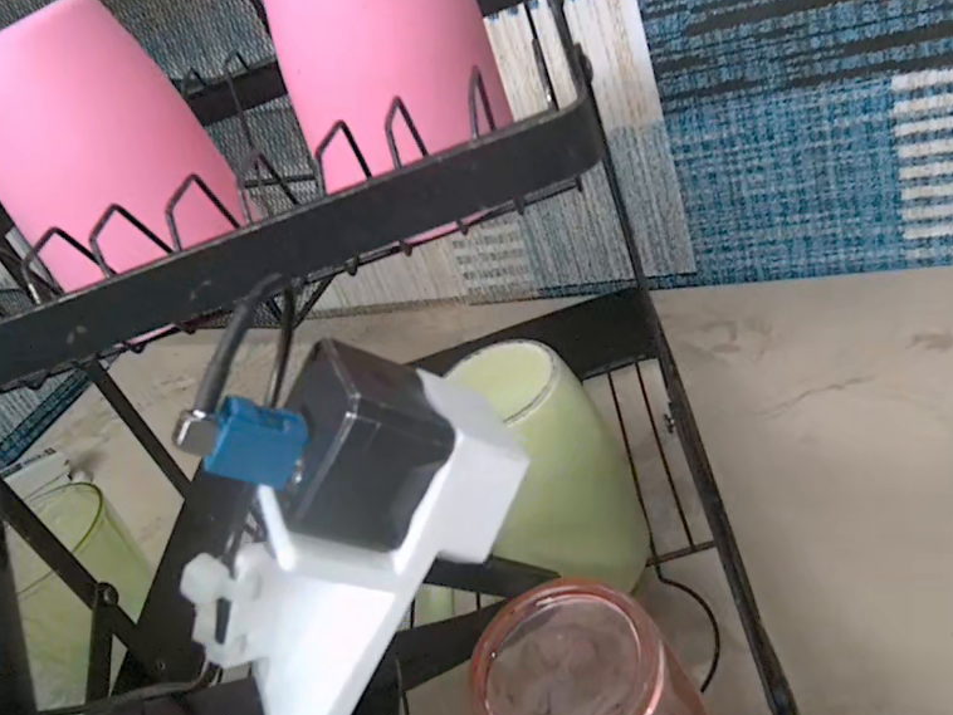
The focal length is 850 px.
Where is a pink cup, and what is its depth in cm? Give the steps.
Pixel: (79, 126)
Opposite edges: (1, 201), (174, 89)
Size in pixels = sqrt((174 - 1)**2 + (201 - 89)**2) = 206 px
Real size ~ 7.0 cm
Depth = focal length * real size / size in pixels = 850 * 7.0 / 206 = 28.9 cm
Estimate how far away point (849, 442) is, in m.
0.446
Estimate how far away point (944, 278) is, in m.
0.519
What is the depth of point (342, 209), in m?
0.233
